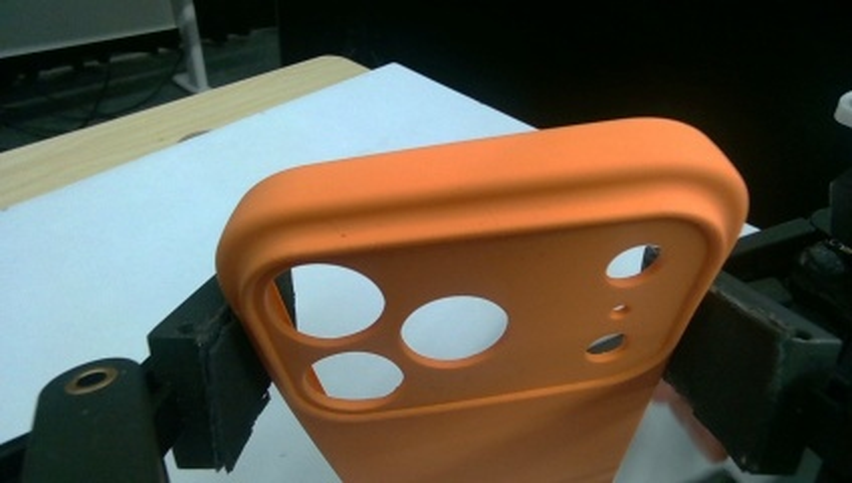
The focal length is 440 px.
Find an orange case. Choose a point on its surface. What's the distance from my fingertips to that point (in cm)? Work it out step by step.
Where the fingertips would meet: at (463, 270), depth ≈ 11.4 cm
Orange case: at (503, 232), depth ≈ 5.7 cm
Forward = object depth − fingertip depth = 5.7 − 11.4 = -5.7 cm
Right of the fingertips ≈ 0.1 cm
Down from the fingertips ≈ -0.9 cm
Total distance = √(forward² + right² + down²) = √((-5.7)² + 0.1² + (-0.9)²) = 5.8 cm
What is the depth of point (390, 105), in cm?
44.2
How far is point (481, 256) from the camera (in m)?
0.060
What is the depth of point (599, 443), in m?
0.101
